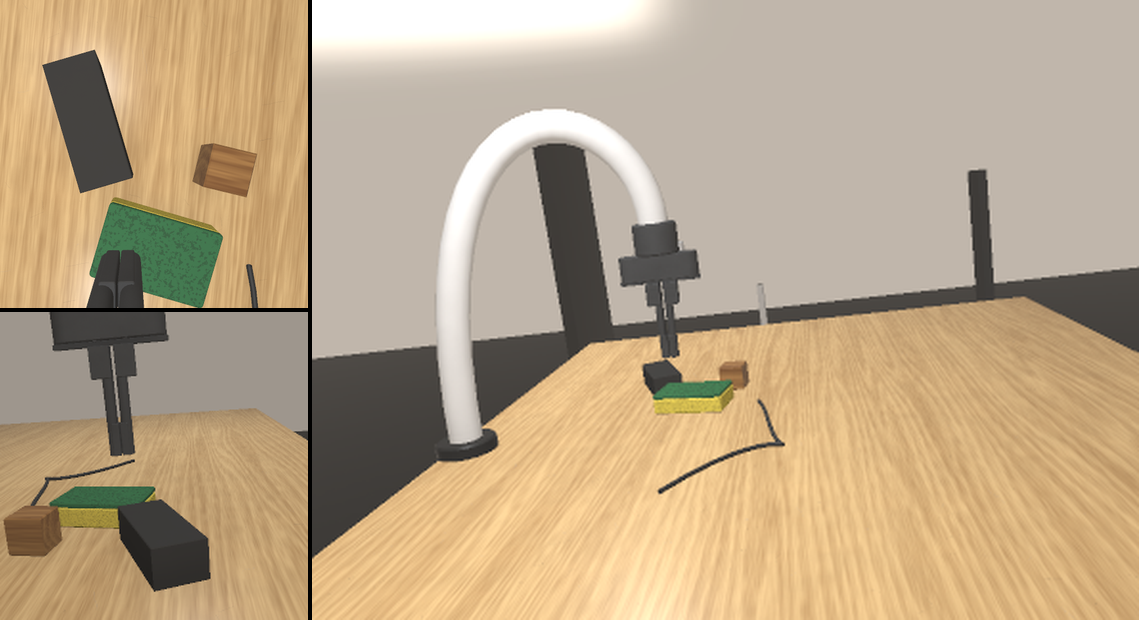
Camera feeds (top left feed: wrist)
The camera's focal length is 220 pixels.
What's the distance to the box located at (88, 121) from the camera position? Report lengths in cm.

around 19.6 cm

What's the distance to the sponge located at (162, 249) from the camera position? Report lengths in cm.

around 20.9 cm

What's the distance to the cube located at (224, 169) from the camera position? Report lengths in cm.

around 20.2 cm

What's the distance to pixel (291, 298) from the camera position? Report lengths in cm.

around 25.1 cm

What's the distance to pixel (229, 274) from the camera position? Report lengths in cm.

around 24.6 cm

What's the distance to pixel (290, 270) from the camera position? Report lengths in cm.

around 25.1 cm

